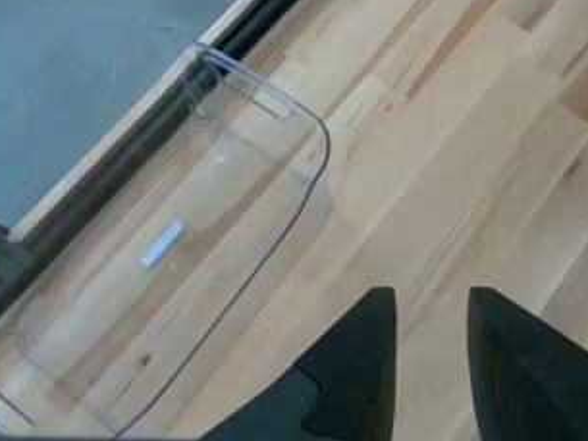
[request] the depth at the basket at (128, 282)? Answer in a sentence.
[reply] The distance between the lens and the basket at (128, 282) is 49.4 cm.
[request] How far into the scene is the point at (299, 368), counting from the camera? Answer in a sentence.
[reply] Measured from the camera, the point at (299, 368) is 7.5 cm away.
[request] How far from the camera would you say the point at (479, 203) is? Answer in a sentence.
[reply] In camera coordinates, the point at (479, 203) has a depth of 46.7 cm.
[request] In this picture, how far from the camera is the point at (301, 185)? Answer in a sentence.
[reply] The photo places the point at (301, 185) at a depth of 49.6 cm.
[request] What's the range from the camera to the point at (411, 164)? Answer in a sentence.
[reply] The point at (411, 164) has a depth from the camera of 48.7 cm.
